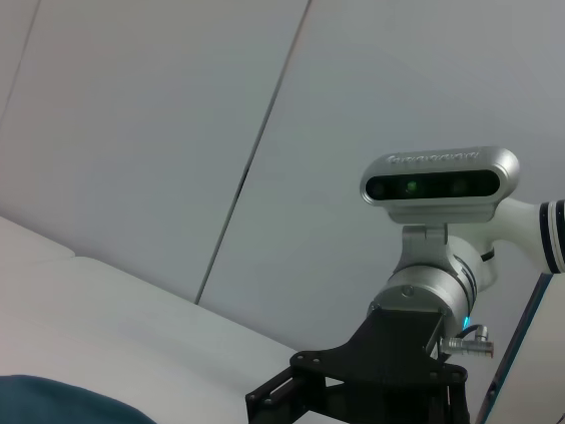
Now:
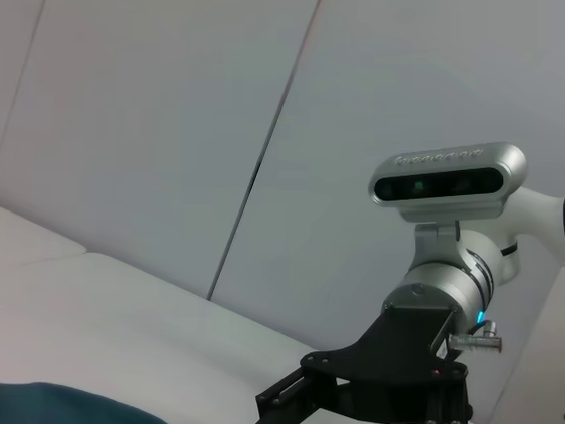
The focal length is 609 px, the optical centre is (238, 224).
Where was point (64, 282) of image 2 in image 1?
[51, 283]
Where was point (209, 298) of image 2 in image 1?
[197, 302]
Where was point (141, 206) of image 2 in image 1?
[131, 211]
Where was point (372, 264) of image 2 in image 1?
[359, 268]
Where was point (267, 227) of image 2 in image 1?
[256, 231]
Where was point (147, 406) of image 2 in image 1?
[129, 402]
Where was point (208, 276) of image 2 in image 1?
[197, 281]
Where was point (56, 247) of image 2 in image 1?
[45, 250]
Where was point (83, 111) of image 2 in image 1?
[75, 117]
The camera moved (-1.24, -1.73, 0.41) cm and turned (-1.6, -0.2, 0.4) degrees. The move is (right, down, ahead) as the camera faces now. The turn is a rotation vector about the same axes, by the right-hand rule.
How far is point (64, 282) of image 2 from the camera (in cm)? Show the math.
Same point in image 1: (51, 283)
Lens distortion: small
With the camera's turn undone = (51, 283) rotated by (1.6, 0.2, -0.4) degrees = (54, 267)
Shift in y = 267 - 282 = -15 px
Pixels from centre = 267 - 224 = 43 px
Depth = (focal length × move down - pixels from centre × move ahead) / shift = (609 × (-1.73) - 43 × 0.41) / (-15) = (-1053.57 - 17.63) / (-15) = -1071.2 / (-15) = 71.4 cm
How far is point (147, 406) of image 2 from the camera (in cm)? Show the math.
Same point in image 1: (129, 402)
Lens distortion: small
With the camera's turn undone = (129, 402) rotated by (1.6, 0.2, -0.4) degrees = (133, 384)
Shift in y = 384 - 406 = -22 px
Pixels from centre = 384 - 224 = 160 px
Depth = (focal length × move down - pixels from centre × move ahead) / shift = (609 × (-1.73) - 160 × 0.41) / (-22) = (-1053.57 - 65.6) / (-22) = -1119.17 / (-22) = 50.9 cm
